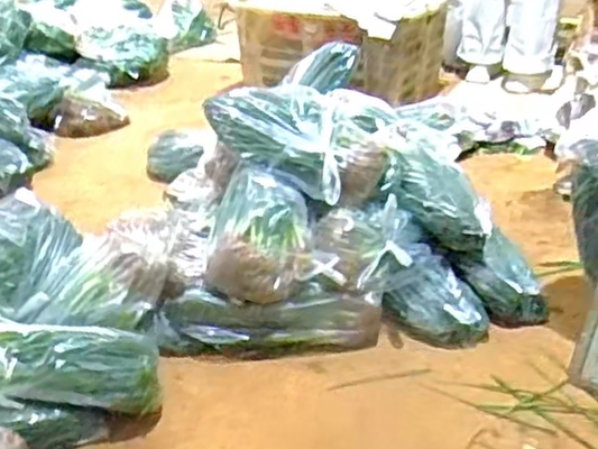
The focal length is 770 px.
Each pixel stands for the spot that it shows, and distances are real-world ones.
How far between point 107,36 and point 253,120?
1.421 m

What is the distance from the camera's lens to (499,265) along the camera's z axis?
1582 millimetres

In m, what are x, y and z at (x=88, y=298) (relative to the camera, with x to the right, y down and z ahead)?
(-0.380, 0.132, 1.381)

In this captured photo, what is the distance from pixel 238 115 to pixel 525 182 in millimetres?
903

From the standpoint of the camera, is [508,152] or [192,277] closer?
[192,277]

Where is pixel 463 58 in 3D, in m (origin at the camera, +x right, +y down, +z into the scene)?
(0.599, -0.601, 2.837)

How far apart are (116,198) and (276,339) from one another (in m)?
0.765

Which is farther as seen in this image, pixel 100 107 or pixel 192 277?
pixel 100 107

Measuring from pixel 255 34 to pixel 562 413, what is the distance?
5.317ft

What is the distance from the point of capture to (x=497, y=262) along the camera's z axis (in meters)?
1.585

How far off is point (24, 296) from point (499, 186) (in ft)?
4.045

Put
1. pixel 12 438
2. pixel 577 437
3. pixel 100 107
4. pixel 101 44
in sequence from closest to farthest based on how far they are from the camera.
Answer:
1. pixel 12 438
2. pixel 577 437
3. pixel 100 107
4. pixel 101 44

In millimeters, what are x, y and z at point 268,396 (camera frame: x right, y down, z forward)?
(-53, 301, 1353)

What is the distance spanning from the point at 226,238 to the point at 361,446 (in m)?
0.440

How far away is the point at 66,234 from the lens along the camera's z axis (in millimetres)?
1513

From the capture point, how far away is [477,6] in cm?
272.0

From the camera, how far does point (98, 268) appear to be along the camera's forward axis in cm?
141.9

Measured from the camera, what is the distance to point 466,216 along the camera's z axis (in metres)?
1.541

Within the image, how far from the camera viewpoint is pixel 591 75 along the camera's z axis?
199.5 cm

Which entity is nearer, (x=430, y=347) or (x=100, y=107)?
(x=430, y=347)

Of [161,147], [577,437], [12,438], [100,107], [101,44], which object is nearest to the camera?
[12,438]

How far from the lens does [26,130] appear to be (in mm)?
2140

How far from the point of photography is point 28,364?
3.896ft
